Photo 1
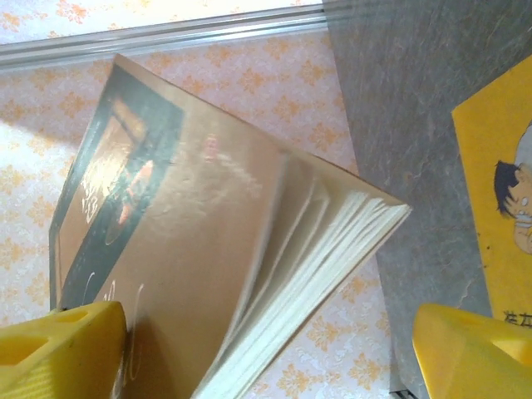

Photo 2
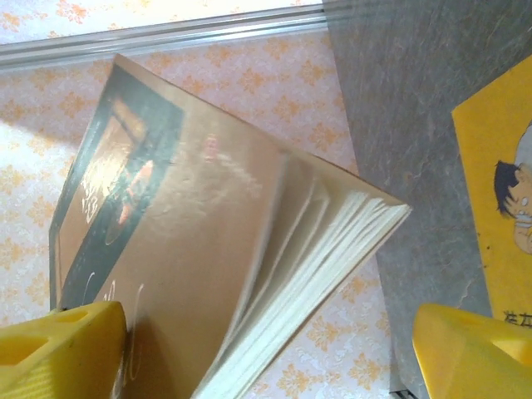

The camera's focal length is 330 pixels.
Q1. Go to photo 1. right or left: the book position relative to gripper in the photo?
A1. right

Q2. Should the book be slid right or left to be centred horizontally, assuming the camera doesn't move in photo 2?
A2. left

